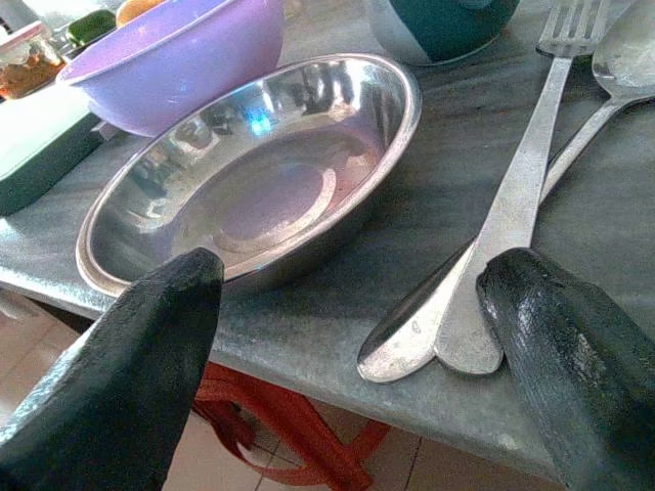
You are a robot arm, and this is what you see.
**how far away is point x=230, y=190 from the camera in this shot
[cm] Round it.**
20 cm

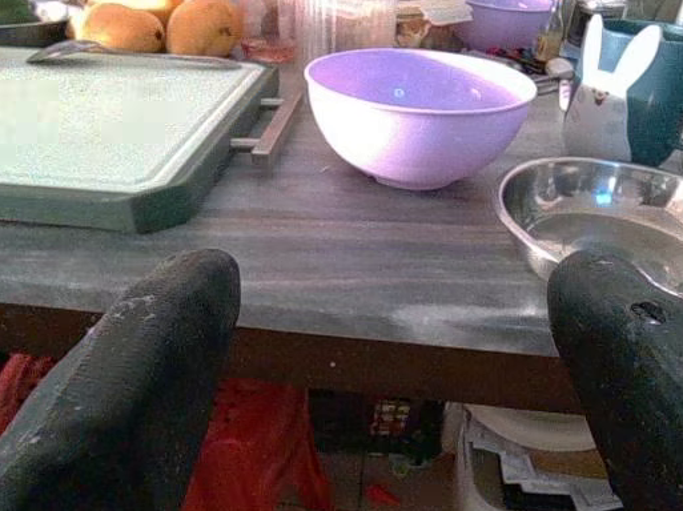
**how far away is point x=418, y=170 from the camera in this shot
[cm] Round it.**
30 cm

